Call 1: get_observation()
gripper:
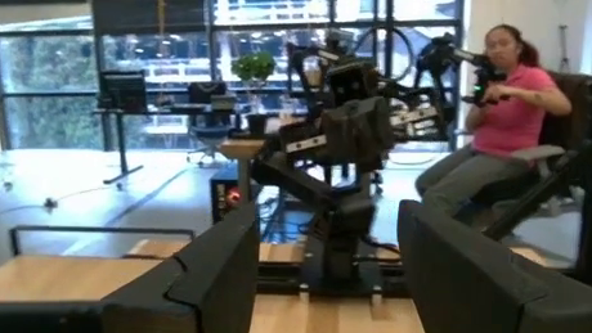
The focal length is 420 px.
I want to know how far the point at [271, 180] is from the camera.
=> 0.78 m
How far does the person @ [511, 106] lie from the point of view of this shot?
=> 1.90 m
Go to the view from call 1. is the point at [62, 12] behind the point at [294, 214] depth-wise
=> yes
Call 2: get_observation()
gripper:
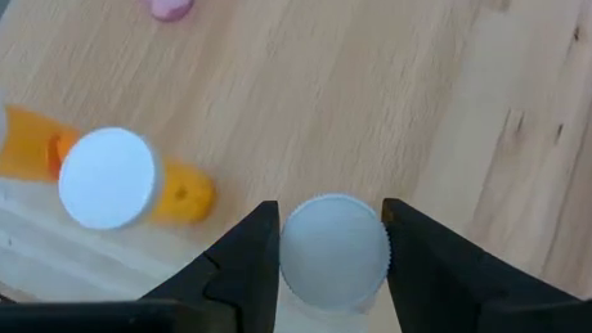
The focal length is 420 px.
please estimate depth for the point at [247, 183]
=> 0.16 m
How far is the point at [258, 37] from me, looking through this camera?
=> 0.17 m
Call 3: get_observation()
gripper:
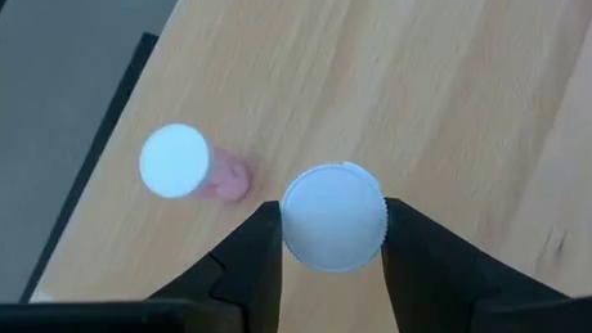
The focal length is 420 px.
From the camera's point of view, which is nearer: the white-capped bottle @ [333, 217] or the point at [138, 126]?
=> the white-capped bottle @ [333, 217]
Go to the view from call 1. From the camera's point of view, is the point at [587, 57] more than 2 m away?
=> yes
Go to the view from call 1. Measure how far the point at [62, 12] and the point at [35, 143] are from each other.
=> 1.45 m
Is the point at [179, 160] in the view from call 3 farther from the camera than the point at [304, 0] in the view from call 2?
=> no
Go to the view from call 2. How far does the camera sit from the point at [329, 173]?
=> 0.16 m
